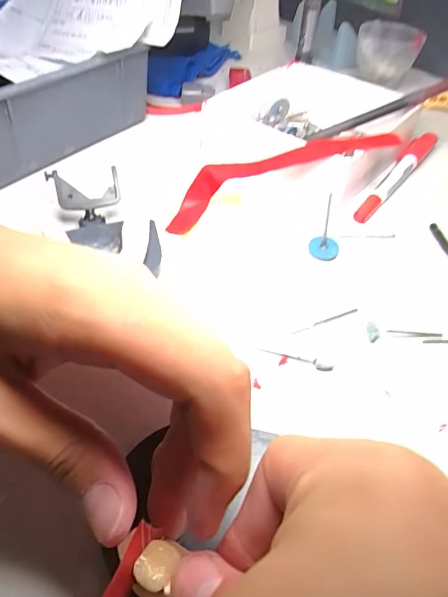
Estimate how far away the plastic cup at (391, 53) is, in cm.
44.8
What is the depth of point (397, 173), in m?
0.317
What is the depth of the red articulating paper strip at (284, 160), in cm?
28.4
